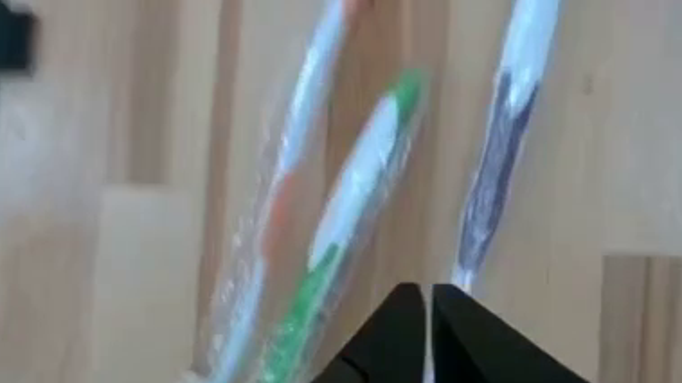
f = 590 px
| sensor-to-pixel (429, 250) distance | 18.5 cm. |
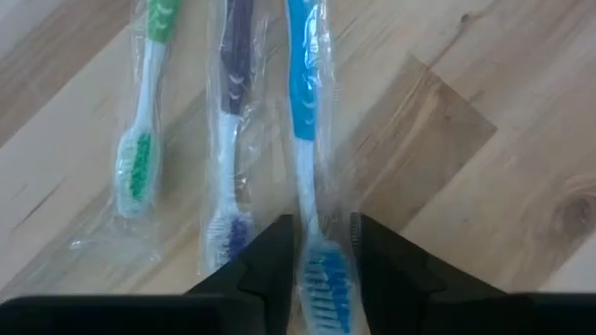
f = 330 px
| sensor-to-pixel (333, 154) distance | 11.7 cm. |
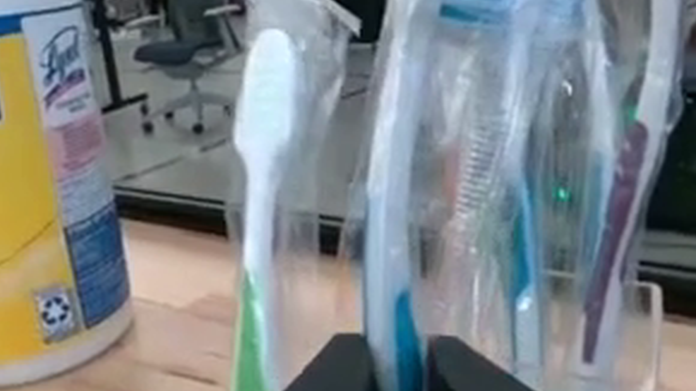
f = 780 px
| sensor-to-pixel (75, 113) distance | 34.4 cm. |
